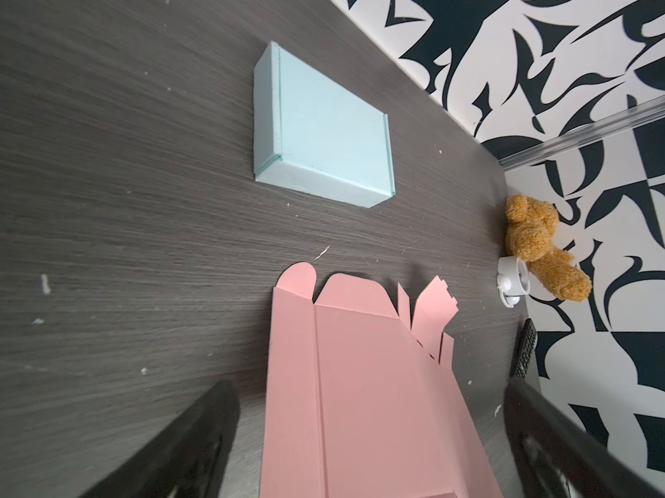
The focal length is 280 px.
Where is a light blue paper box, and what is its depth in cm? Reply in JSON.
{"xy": [320, 140], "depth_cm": 25.9}
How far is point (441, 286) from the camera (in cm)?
40.8
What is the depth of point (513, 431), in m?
0.09
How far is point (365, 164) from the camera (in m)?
0.30
